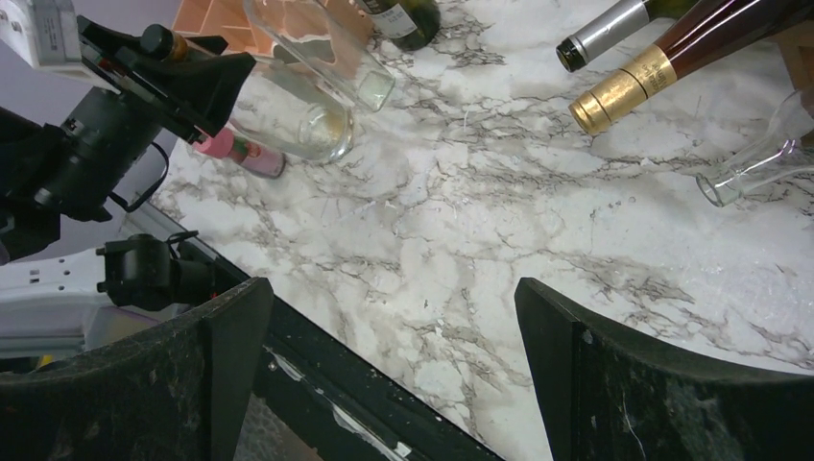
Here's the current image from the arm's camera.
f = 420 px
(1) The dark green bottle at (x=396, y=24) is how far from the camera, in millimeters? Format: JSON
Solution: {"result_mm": 479}
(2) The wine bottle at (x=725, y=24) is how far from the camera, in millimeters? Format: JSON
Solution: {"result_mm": 246}
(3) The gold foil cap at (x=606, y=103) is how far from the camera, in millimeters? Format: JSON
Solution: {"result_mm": 275}
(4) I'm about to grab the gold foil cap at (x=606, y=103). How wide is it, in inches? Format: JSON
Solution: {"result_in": 1.1}
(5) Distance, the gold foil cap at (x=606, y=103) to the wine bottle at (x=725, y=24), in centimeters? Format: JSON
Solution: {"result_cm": 7.6}
